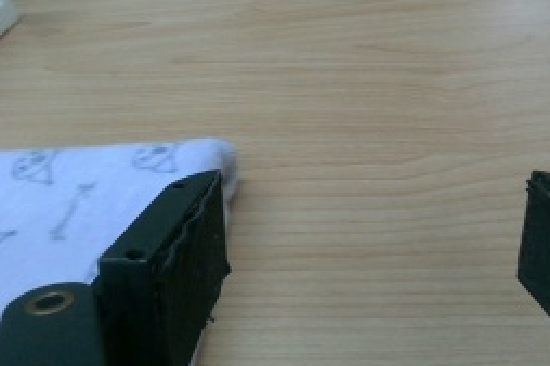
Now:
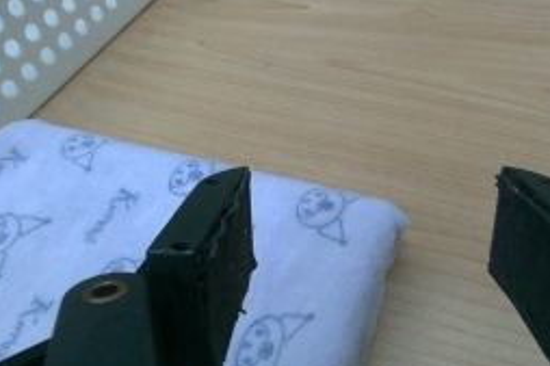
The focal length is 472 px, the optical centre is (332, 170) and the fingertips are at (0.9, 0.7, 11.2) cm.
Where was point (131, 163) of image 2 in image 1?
out of view
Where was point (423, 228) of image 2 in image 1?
[264, 166]
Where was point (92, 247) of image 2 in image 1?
out of view
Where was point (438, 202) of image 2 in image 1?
[275, 144]
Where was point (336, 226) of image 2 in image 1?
[168, 162]
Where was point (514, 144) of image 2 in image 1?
[333, 89]
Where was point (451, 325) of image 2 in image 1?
[290, 231]
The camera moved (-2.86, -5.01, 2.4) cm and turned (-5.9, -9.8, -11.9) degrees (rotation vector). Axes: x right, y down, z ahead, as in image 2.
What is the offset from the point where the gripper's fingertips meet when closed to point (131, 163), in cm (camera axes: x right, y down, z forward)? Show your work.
In image 1: out of view, so can't triangulate
Estimated depth ≈ 19.9 cm
Right of the camera = (x − centre x) × depth ÷ focal length = (131 − 332) × 19.9 ÷ 472 = -8.5 cm
Down from the camera = (y − centre y) × depth ÷ focal length = (163 − 170) × 19.9 ÷ 472 = -0.3 cm
Offset = (right, down, depth) − fingertips = (-8.5, -0.3, 19.9) − (0.9, 0.7, 11.2) = (-9.4, -1.0, 8.7) cm
Would the fingertips close on that exact spot? no
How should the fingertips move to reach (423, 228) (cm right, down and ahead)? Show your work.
In image 1: (264, 166)
Lens distortion: small
With the camera's turn undone = (264, 166) rotated by (5.9, 9.8, 11.9) degrees = (352, 112)
Shift in y = 112 − 228 = -116 px
Pixels from centre = 112 − 170 = -58 px
Depth = (focal length × move down − pixels from centre × move ahead) ÷ shift = (472 × (-5.01) − (-58) × 2.4) ÷ (-116) = (-2364.72 − (-139.2)) ÷ (-116) = -2225.52 ÷ (-116) = 19.2 cm
Right of the camera = (x − centre x) × depth ÷ focal length = (423 − 332) × 19.2 ÷ 472 = 3.7 cm
Down from the camera = (y − centre y) × depth ÷ focal length = (228 − 170) × 19.2 ÷ 472 = 2.4 cm
Offset = (right, down, depth) − fingertips = (3.7, 2.4, 19.2) − (0.9, 0.7, 11.2) = (2.8, 1.7, 8.0) cm
Would the fingertips close on that exact spot? no
